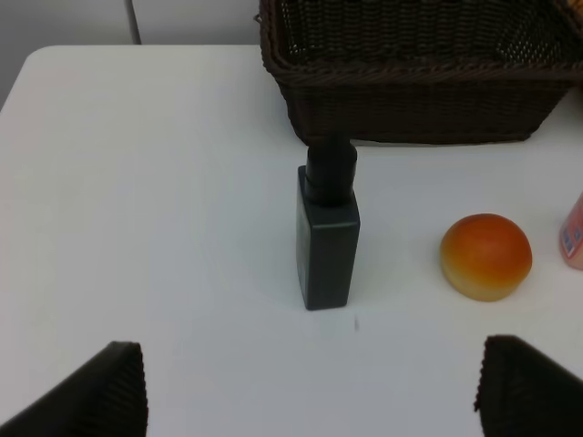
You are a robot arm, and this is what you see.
How wide is the peach-like fruit, so I know how far to open the claw? Reply in plain English.
Answer: The peach-like fruit measures 6.5 centimetres across.
Tell which is farther away: the peach-like fruit or the pump bottle. Reply in plain English.
Answer: Comparing the peach-like fruit with the pump bottle, the object at greater depth is the peach-like fruit.
